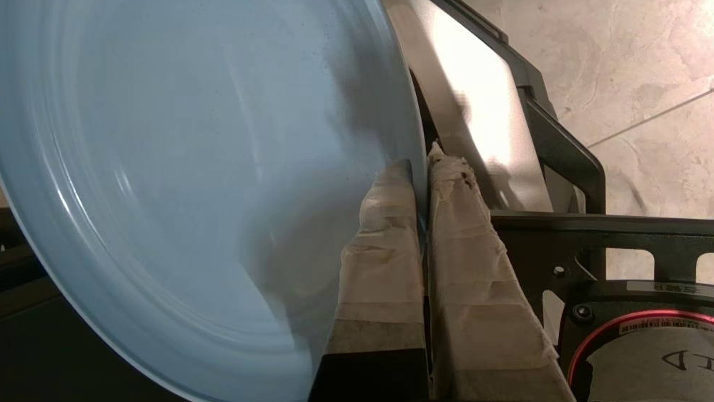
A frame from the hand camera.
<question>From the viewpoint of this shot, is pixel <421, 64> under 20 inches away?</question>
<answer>yes</answer>
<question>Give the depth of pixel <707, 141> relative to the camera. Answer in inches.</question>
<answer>approx. 20.8 inches</answer>
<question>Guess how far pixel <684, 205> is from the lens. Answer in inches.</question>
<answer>approx. 22.2 inches</answer>
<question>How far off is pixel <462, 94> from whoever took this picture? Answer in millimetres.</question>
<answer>approx. 423 millimetres</answer>
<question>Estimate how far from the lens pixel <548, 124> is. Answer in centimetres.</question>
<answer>approx. 41.6 centimetres</answer>
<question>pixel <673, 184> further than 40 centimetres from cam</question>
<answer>yes</answer>
